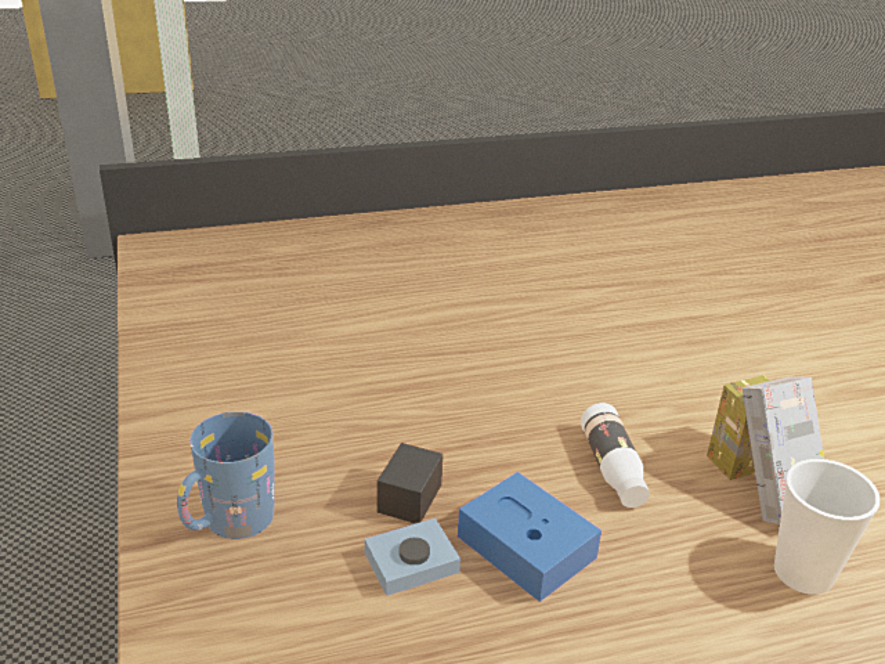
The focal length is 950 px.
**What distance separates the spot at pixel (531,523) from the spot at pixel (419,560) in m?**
0.113

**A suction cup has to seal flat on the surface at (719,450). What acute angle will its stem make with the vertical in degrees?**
90

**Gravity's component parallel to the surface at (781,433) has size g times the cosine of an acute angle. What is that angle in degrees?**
33

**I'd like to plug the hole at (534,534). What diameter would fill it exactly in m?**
0.015

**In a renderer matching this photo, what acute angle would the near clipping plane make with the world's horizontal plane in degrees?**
57

